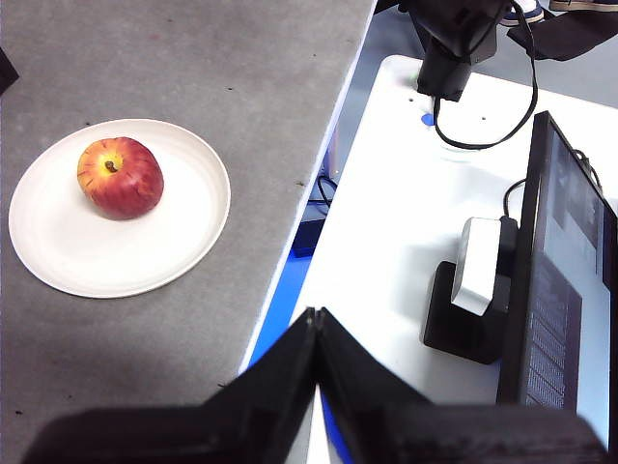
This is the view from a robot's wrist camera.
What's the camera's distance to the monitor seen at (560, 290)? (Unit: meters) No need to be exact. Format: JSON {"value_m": 0.33}
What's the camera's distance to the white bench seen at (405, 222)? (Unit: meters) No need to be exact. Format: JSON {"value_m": 0.47}
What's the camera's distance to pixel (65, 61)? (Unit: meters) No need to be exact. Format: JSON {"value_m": 0.53}
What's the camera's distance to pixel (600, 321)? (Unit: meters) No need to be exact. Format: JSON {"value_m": 0.37}
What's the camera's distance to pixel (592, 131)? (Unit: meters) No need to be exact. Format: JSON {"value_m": 0.56}
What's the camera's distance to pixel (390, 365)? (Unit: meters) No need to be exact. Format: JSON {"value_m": 0.40}
